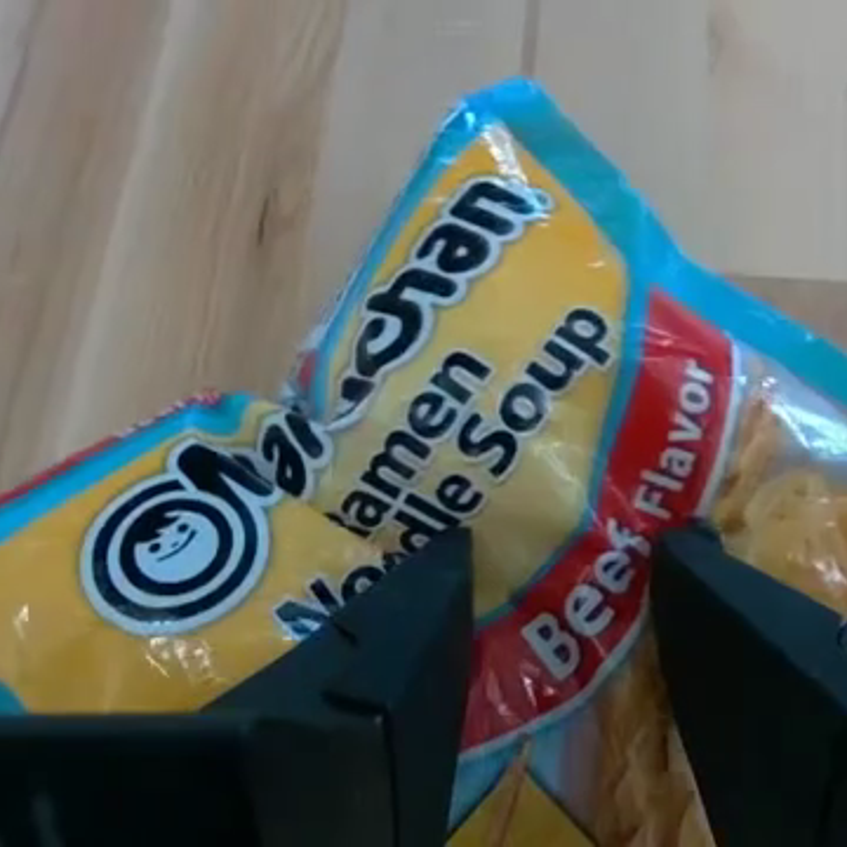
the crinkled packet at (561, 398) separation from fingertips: 2.4cm.
